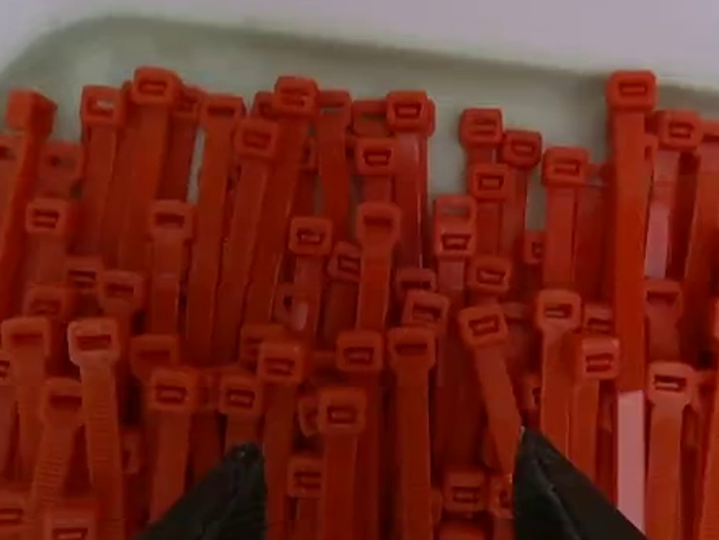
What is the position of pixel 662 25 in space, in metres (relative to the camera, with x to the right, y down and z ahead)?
(0.075, -0.060, 0.150)

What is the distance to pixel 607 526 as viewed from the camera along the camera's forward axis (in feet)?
0.218

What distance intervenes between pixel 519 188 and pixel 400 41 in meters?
0.042

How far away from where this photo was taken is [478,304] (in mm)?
133

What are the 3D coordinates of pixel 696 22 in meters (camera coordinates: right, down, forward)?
(0.083, -0.061, 0.150)

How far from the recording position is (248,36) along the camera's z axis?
0.142 metres

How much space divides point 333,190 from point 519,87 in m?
0.049

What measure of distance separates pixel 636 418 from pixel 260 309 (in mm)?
80

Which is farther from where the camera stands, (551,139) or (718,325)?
(551,139)

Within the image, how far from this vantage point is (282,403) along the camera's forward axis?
13.0cm

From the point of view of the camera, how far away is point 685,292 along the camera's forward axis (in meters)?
0.137

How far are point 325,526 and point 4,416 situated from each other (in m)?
0.070

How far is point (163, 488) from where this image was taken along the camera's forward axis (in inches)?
5.06

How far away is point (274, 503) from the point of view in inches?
5.04

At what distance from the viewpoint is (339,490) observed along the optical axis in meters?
0.127

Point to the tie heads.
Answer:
[392,349]
